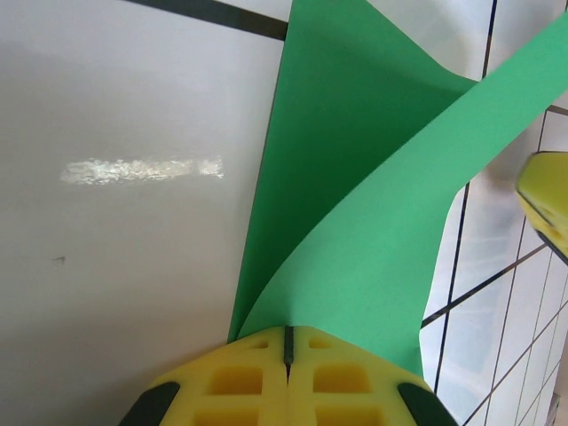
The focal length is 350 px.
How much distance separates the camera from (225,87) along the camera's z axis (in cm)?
6.9

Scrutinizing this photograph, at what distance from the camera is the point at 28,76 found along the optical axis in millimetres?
49

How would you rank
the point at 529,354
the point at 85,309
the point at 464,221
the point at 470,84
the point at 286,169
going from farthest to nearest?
the point at 529,354, the point at 464,221, the point at 470,84, the point at 286,169, the point at 85,309

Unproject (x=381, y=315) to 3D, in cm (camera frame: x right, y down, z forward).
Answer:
(3.5, 3.5, 12.3)

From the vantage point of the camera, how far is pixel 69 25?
5.1 cm

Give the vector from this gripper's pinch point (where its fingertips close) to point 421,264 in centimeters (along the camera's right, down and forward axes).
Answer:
(5.3, -1.5, 4.3)

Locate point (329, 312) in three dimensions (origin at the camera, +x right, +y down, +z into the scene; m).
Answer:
(0.014, 0.029, 0.103)

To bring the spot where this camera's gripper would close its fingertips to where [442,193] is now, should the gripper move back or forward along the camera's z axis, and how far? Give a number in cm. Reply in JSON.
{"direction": "forward", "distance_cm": 4.2}

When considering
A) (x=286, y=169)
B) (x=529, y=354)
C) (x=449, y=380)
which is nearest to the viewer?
(x=286, y=169)

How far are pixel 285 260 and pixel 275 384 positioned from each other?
0.104ft

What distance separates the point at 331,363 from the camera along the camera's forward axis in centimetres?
7.1

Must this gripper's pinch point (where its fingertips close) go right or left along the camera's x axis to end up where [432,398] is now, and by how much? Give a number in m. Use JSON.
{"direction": "right", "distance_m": 0.024}

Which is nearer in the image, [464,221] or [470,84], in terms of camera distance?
[470,84]

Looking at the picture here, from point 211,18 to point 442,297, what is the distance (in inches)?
5.87

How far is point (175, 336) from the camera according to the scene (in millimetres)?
73

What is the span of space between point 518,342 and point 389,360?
22.1 centimetres

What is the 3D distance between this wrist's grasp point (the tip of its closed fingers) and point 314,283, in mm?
17

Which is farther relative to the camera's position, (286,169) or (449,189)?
(449,189)

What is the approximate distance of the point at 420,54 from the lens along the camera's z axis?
0.359ft

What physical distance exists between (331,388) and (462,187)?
0.376ft

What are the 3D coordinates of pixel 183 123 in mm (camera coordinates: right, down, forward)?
(-18, -17, 65)

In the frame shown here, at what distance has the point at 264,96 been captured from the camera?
76 mm

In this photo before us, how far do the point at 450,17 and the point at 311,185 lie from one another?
0.268 ft

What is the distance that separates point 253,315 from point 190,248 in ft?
0.084

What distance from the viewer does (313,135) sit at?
87 mm

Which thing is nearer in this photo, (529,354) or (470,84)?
(470,84)

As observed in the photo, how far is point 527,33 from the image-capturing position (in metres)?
0.165
